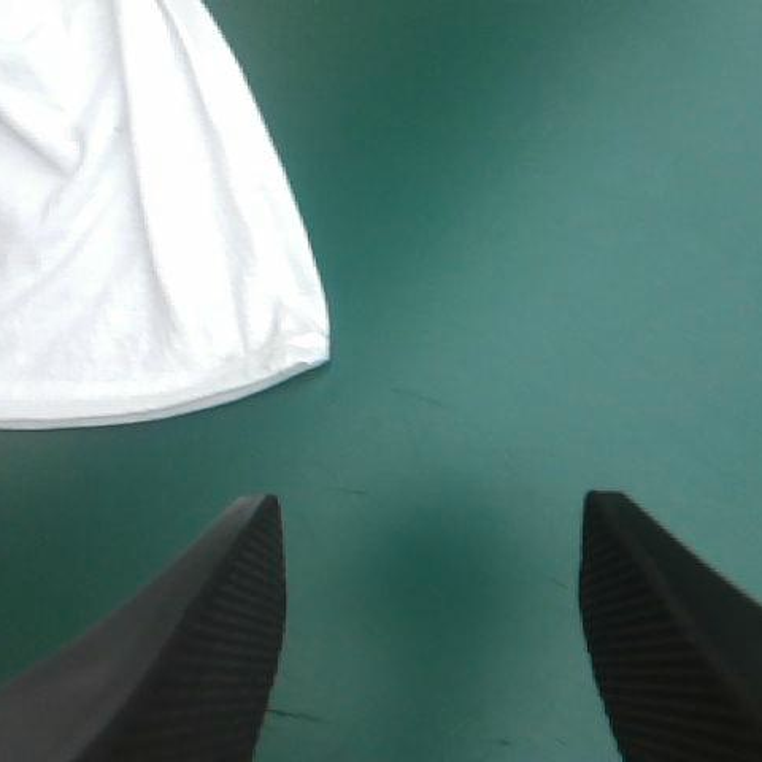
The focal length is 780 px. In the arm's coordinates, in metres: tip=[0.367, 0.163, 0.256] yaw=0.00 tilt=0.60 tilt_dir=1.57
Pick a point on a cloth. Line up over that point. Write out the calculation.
Cloth: at (110, 261)
Going straight down, the gripper lands at: (411, 539)
Gap right in the picture ≈ -0.123 m
Gap up in the picture ≈ 0.105 m
Picture right, in the arm's axes = (cos(yaw), sin(yaw)) = (cos(0.00), sin(0.00)) = (1.000, 0.000)
Picture up, in the arm's axes = (-sin(yaw), cos(yaw)) = (0.000, 1.000)
Move = gap right × picture right + gap up × picture up = -0.123 × (1.000, 0.000) + 0.105 × (0.000, 1.000) = (-0.123, 0.105) m
Goal = tip + move = (0.367, 0.163) + (-0.123, 0.105) = (0.244, 0.268) m
Length of the move = √((-0.123)² + 0.105²) = 0.162 m
Already lined up (within 0.02 m)? 0.162 ≥ 0.02, so no
